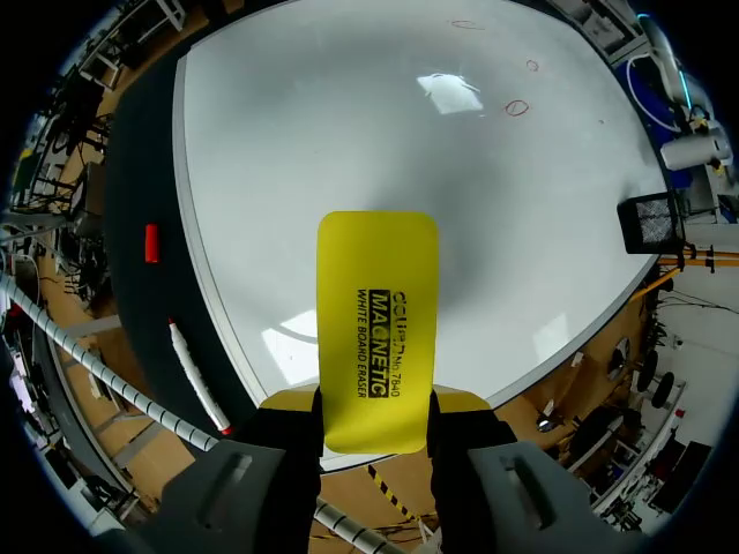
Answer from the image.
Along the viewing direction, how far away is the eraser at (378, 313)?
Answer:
around 86 mm
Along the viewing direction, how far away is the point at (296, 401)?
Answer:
around 81 mm
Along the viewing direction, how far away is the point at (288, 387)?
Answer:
around 182 mm
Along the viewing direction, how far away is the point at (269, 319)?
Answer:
around 178 mm
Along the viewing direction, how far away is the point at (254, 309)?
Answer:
around 177 mm
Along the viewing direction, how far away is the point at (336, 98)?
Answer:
around 170 mm
